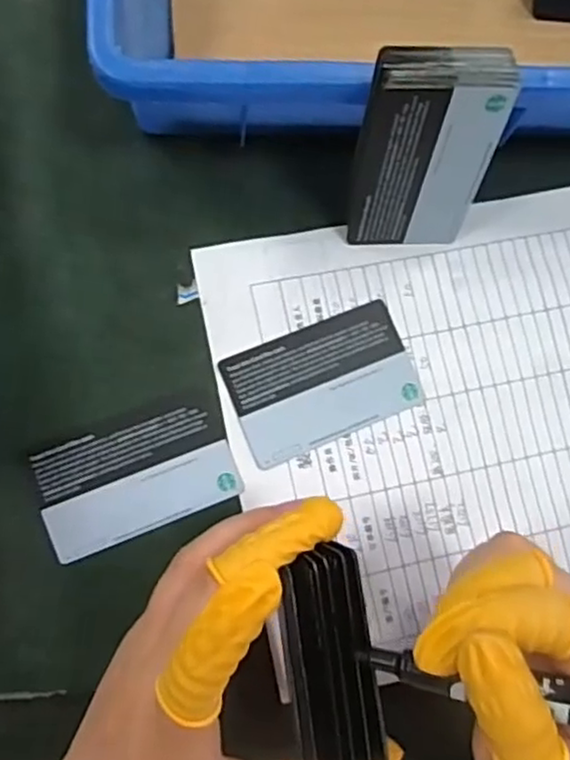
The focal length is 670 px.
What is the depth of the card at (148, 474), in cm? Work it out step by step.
Edges: (40, 514), (228, 445)
True size ≈ 8.8 cm
Apparent size = √((228 − 40)² + (514 − 445)²) = 200 px
Depth = focal length × true size / apparent size = 670 × 8.8 / 200 = 29.5 cm
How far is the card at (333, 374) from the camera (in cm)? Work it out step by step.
Edges: (237, 419), (406, 350)
True size ≈ 8.4 cm
Apparent size = √((406 − 237)² + (419 − 350)²) = 183 px
Depth = focal length × true size / apparent size = 670 × 8.4 / 183 = 30.8 cm
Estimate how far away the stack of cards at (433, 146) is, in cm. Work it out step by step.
Edges: (454, 48), (407, 244)
True size ≈ 8.7 cm
Apparent size = √((454 − 407)² + (244 − 48)²) = 202 px
Depth = focal length × true size / apparent size = 670 × 8.7 / 202 = 28.9 cm
